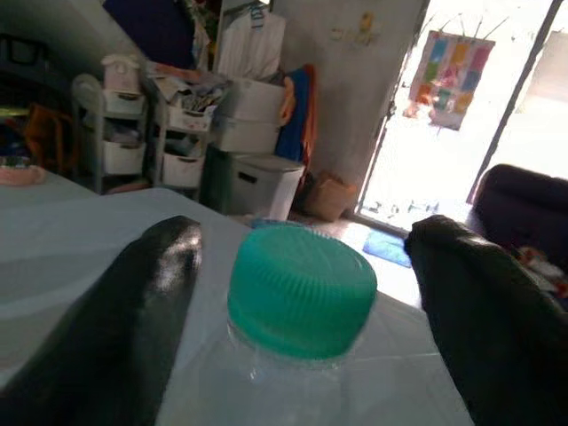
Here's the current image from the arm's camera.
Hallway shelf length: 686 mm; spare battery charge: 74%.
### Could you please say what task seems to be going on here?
The gripper seems to be reaching for the capped bottle, perhaps to grasp it or open it.

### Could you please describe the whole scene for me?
A clear bottle with a green cap stands on a pale surface, between two dark, blurry gripper fingers. Behind it is a cluttered room with white storage carts and bins, and some hanging clothes. Bright light comes in through a large opening on the right, where a colourful patterned cloth hangs.

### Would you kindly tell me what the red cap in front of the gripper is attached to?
The cap is actually green, and it's on a clear bottle.

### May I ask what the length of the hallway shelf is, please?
It's 686 mm.

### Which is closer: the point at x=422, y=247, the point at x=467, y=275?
point at x=467, y=275

